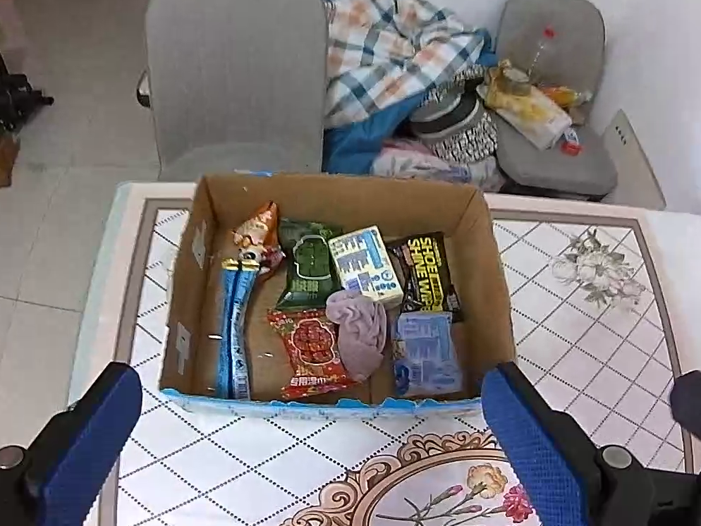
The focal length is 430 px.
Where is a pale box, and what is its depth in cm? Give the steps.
Pixel: (367, 264)
Opposite edges: (351, 232), (378, 302)
Size in pixels = sqrt((378 - 351)^2 + (302 - 232)^2) = 75 px
Physical size ≈ 8.7 cm
Depth = focal length * physical size / size in pixels = 430 * 8.7 / 75 = 49.9 cm
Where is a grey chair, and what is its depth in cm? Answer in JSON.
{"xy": [236, 70], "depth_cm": 82.4}
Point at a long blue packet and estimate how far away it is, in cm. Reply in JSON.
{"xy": [234, 326], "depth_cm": 43.9}
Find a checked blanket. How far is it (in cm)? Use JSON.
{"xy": [391, 42], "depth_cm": 98.9}
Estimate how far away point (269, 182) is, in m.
0.47
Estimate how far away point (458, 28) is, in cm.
98.2
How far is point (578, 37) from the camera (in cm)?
98.4
